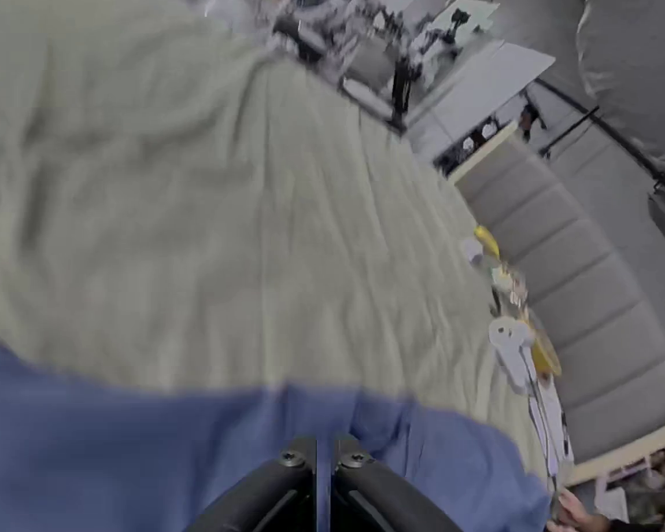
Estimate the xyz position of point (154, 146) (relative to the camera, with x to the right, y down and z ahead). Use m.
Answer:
(-0.150, -0.104, 0.244)

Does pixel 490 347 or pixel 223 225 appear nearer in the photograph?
pixel 223 225

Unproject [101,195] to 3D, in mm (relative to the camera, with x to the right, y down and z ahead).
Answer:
(-153, -50, 182)

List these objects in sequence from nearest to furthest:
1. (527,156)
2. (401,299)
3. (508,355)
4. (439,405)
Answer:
(439,405)
(401,299)
(508,355)
(527,156)

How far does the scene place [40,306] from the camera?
11.9cm

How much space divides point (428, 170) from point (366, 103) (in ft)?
6.020

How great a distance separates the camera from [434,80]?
342.8 cm

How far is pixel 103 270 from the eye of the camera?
15.7cm

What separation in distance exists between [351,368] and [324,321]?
0.144 ft

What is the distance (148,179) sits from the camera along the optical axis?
0.221m

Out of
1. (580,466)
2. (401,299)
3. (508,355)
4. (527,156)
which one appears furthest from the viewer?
(527,156)

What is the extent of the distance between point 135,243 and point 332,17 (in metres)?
4.163

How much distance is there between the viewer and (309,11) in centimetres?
307.2

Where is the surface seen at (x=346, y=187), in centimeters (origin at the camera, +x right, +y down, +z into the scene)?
(2.1, -11.4, 47.1)

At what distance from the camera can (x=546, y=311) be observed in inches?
31.69

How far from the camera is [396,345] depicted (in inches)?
12.51

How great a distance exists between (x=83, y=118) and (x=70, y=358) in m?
0.203

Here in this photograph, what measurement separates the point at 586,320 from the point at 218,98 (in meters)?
0.957

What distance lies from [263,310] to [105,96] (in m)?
0.252

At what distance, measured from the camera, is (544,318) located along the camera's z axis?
2.637ft

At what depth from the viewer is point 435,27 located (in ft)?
7.412

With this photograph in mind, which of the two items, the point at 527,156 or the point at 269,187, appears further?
the point at 527,156

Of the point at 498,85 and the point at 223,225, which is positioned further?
the point at 498,85
